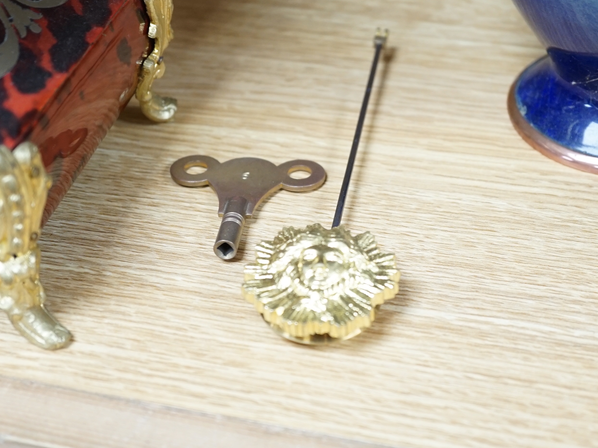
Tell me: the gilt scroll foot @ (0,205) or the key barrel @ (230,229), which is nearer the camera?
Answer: gilt scroll foot
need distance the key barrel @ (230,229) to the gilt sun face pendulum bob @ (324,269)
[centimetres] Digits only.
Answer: 4.5
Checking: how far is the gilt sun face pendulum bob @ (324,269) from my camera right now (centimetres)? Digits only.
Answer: 42.0
